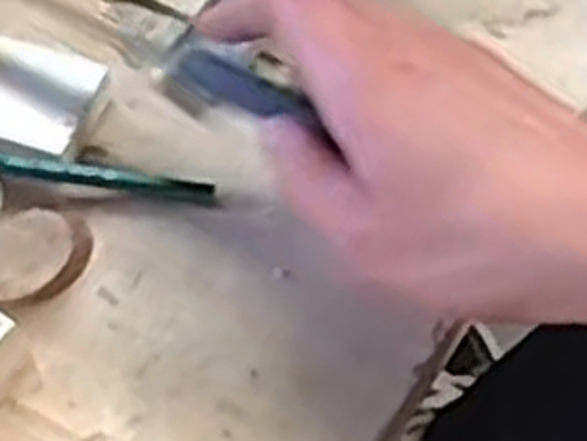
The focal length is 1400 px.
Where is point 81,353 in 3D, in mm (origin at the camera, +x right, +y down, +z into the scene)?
(-70, 44, 469)

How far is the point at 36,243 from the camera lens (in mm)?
479

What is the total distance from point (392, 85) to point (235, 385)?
4.62 inches

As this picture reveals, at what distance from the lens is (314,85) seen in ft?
1.39

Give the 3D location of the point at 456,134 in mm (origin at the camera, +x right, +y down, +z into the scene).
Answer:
(46, -24, 396)

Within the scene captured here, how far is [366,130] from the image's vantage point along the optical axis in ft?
1.35

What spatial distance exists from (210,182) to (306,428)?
0.10m

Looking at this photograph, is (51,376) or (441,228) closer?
(441,228)

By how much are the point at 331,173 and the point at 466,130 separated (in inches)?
1.78

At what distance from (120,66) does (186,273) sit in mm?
93

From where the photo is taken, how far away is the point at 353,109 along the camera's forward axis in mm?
414

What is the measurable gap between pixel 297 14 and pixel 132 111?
11.1 centimetres

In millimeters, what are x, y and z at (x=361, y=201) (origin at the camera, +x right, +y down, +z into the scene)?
(20, -5, 410)

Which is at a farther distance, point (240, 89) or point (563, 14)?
point (563, 14)

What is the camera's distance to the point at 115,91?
0.53 metres

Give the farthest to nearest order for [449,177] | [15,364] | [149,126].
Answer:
[149,126], [15,364], [449,177]

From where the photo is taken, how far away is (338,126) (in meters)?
0.42

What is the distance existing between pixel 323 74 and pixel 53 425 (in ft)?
0.46

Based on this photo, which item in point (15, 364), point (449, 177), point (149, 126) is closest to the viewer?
point (449, 177)

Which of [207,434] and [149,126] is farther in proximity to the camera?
[149,126]

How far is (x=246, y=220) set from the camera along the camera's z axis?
0.49m

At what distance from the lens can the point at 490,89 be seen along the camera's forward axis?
16.17 inches

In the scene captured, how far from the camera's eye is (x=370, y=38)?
421 mm
